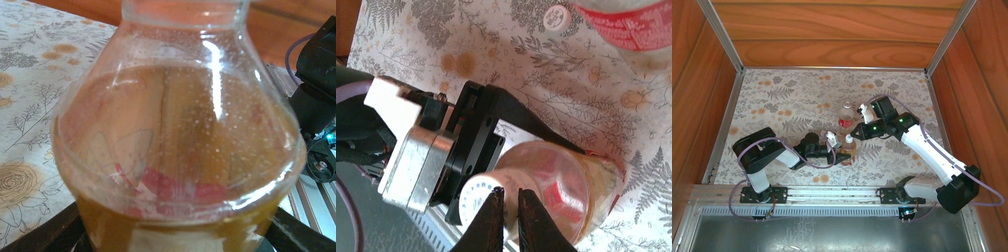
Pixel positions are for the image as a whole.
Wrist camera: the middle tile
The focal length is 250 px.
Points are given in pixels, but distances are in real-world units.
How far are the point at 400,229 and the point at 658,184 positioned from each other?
0.43 metres

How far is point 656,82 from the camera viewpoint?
8.88 inches

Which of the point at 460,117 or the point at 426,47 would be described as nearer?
the point at 460,117

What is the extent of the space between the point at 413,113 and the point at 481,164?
104mm

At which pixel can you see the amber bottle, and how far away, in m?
[563, 187], 0.126 m

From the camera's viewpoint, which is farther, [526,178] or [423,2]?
[423,2]

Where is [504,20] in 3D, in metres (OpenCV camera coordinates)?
(0.000, -0.141, 0.325)

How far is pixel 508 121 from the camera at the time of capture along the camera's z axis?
179 mm

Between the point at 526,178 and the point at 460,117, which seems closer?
the point at 526,178

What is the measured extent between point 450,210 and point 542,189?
9.0 centimetres

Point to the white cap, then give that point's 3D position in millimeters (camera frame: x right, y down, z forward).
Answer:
[475,199], at (-12, 30, 102)

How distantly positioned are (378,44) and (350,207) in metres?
0.41

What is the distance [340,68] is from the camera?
168 mm

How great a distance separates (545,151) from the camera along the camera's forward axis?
13.4 cm

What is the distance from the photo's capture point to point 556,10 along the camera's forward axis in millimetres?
268

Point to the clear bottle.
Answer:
(646, 9)

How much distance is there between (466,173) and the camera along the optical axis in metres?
0.19

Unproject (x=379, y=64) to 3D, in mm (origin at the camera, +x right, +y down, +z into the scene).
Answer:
(-258, -128, 511)

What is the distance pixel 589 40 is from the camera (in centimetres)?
26.1

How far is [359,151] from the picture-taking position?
191mm

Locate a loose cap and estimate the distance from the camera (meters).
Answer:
[557,18], 0.268 meters
